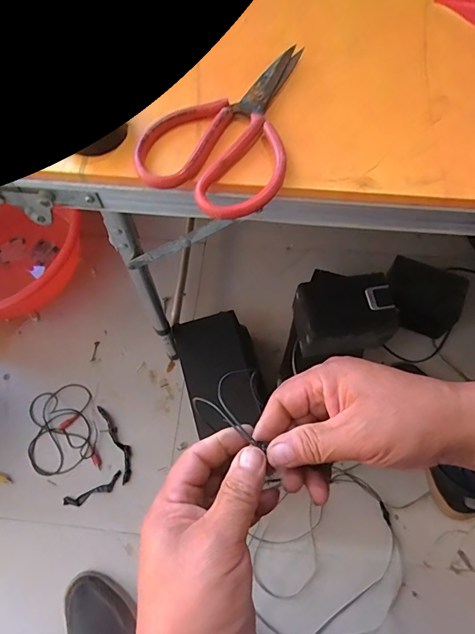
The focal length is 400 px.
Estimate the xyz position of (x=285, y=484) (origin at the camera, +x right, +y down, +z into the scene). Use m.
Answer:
(0.032, 0.109, 0.261)

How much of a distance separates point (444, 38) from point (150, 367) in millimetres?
675

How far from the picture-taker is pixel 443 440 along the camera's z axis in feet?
0.76

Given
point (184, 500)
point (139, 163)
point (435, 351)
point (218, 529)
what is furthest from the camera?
point (435, 351)

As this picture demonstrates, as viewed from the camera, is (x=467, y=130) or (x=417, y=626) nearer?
(x=467, y=130)

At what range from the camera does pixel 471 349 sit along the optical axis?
0.80 metres

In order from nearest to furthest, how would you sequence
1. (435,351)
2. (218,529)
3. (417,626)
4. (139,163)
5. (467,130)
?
(218,529) → (139,163) → (467,130) → (417,626) → (435,351)

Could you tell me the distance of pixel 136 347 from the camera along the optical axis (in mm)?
821

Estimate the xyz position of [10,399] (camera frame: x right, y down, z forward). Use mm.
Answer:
(-447, 162, 784)

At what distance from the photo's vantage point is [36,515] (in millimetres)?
697

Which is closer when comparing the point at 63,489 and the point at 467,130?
the point at 467,130

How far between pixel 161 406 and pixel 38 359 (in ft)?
0.90

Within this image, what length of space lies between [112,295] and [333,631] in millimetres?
730

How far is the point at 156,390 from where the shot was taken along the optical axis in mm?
788

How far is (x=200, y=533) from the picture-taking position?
0.716 feet

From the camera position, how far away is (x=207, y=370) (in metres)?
0.68

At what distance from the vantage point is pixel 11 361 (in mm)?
812

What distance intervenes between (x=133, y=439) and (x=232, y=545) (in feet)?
1.90

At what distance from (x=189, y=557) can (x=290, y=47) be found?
1.317 feet

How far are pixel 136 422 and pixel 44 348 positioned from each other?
252 millimetres

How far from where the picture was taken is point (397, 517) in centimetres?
70.8

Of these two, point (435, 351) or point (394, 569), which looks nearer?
point (394, 569)

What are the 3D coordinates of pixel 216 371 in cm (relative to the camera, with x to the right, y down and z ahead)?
(-3.6, 9.3, 68.1)
